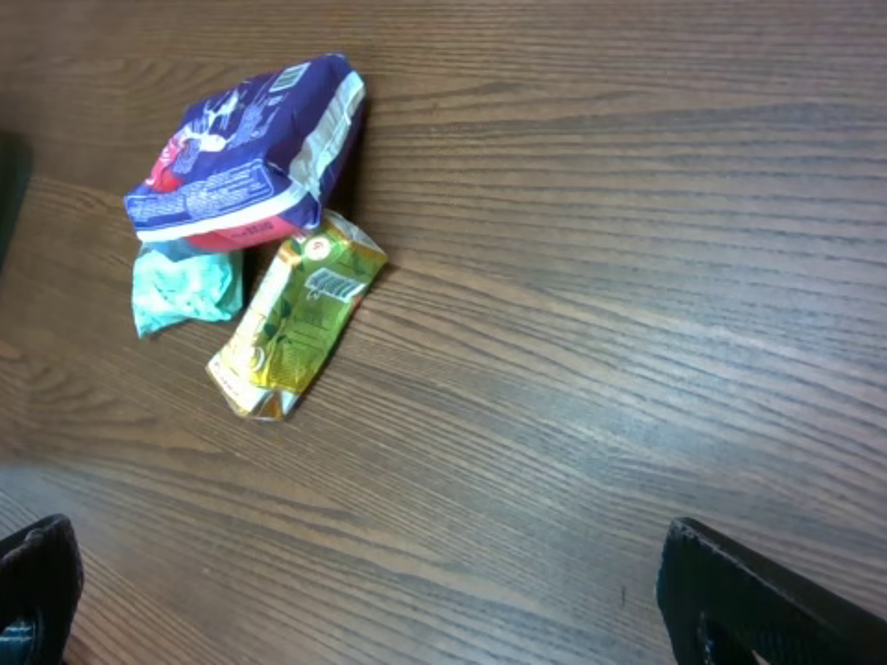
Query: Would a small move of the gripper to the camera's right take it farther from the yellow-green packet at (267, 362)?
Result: Yes.
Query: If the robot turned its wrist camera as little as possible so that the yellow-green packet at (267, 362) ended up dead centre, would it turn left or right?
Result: Left.
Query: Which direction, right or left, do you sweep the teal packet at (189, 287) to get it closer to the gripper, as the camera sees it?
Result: Right.
